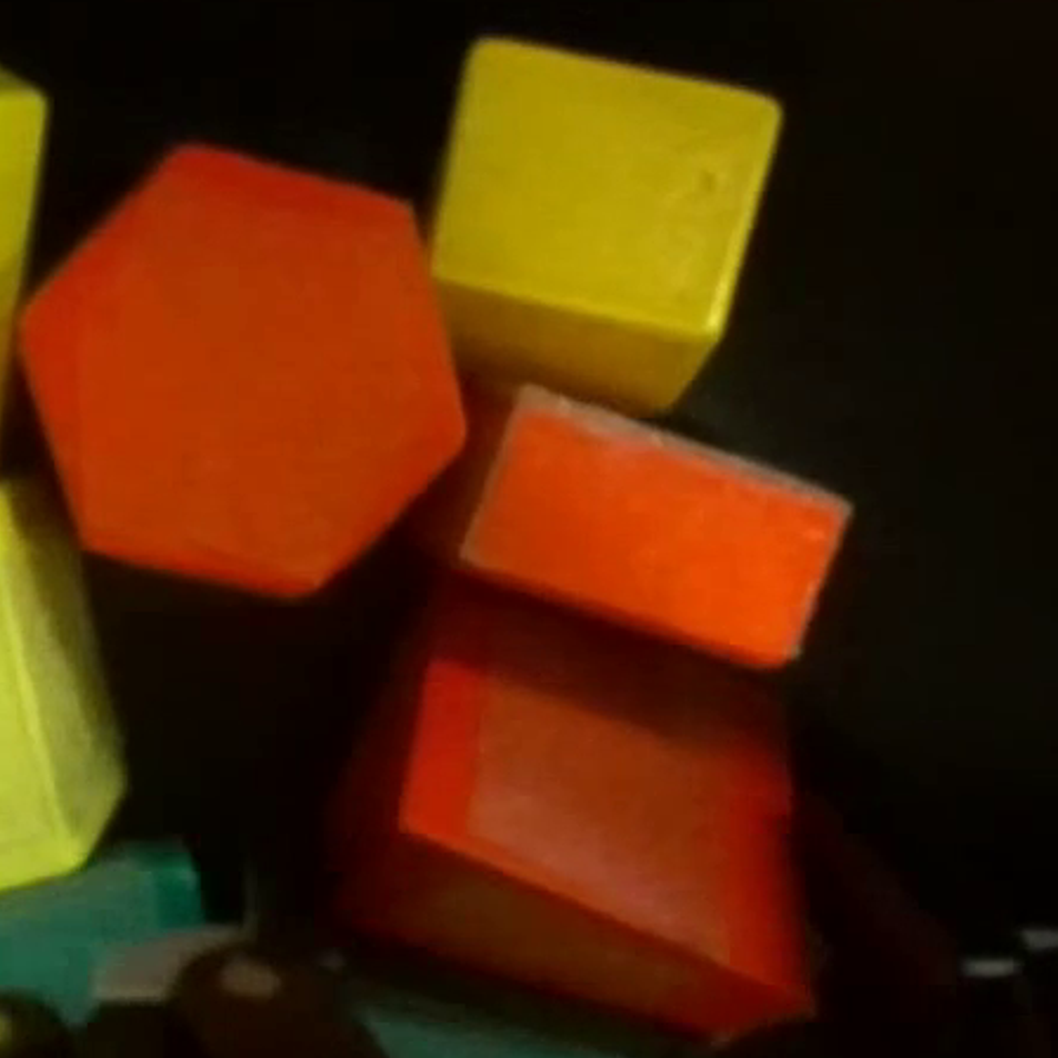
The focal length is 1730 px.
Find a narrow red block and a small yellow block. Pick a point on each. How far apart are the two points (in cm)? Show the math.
Narrow red block: pixel (627, 523), depth ≈ 15.2 cm
Small yellow block: pixel (608, 157), depth ≈ 14.3 cm
Gap in the image plane ≈ 2.9 cm
Depth gap = 15.2 - 14.3 = 0.9 cm
Distance = √(gap in the image plane² + depth gap²) = √(2.9² + 0.9²) = 3.0 cm
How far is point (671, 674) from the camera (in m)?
0.16
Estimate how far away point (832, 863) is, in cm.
15.8
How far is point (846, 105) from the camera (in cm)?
14.7
